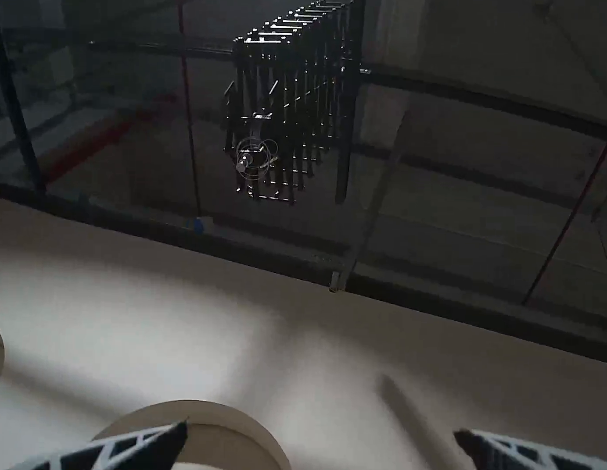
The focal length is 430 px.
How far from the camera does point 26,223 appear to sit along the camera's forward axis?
2.452m

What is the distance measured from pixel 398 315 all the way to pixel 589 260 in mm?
2465

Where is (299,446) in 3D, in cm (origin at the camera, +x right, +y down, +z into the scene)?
(-2.0, 74.4, 141.9)

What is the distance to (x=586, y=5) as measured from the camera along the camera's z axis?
2.544 metres

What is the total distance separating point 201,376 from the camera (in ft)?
5.415

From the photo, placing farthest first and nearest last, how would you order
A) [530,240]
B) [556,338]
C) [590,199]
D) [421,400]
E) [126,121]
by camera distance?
[126,121] > [530,240] > [590,199] > [556,338] > [421,400]

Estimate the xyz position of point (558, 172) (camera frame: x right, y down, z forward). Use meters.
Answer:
(1.973, -0.537, 3.206)

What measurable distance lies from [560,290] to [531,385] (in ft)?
7.802

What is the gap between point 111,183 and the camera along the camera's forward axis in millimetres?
4471

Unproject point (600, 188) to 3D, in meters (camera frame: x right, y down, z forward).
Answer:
(2.306, -0.426, 3.139)

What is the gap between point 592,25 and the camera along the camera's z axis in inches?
101.96

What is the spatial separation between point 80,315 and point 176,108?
2642 mm

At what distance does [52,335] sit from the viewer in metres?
1.783

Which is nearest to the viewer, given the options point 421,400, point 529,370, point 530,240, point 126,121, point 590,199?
point 421,400

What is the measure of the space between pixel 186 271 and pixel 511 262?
2.919 meters

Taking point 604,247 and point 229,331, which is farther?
point 604,247

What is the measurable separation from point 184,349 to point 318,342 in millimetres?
576

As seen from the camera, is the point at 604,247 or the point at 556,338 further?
the point at 604,247

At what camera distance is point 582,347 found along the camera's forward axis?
188.1 cm

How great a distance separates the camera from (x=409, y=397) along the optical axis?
5.299ft

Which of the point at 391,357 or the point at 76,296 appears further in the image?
the point at 76,296

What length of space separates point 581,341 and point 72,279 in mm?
2523

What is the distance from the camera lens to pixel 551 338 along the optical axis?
192.7 centimetres
